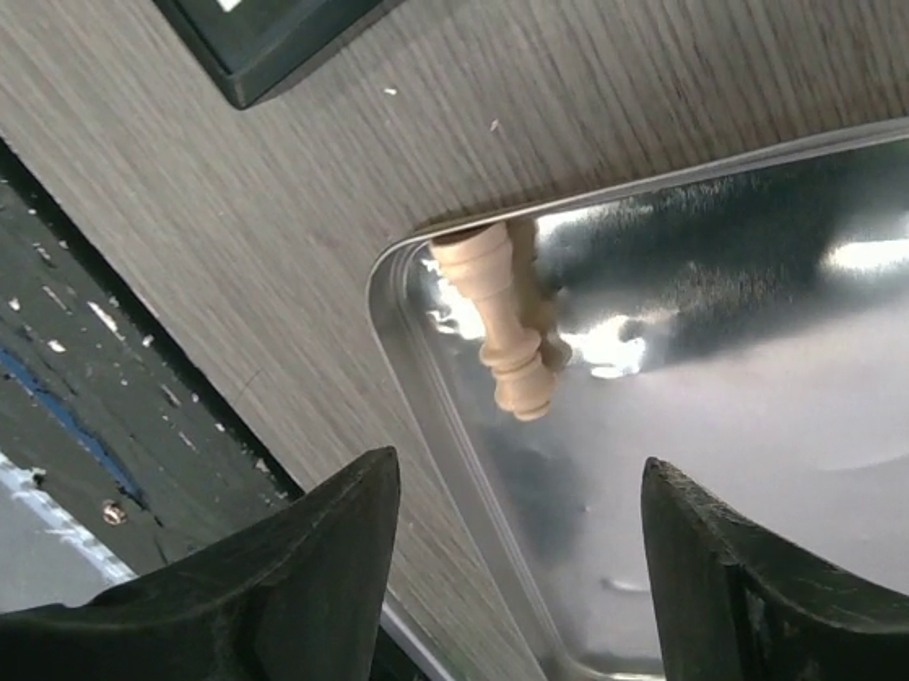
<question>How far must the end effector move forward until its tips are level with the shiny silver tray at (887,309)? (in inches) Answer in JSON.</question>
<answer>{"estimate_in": 1.0}</answer>
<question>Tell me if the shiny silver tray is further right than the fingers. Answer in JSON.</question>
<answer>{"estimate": true}</answer>
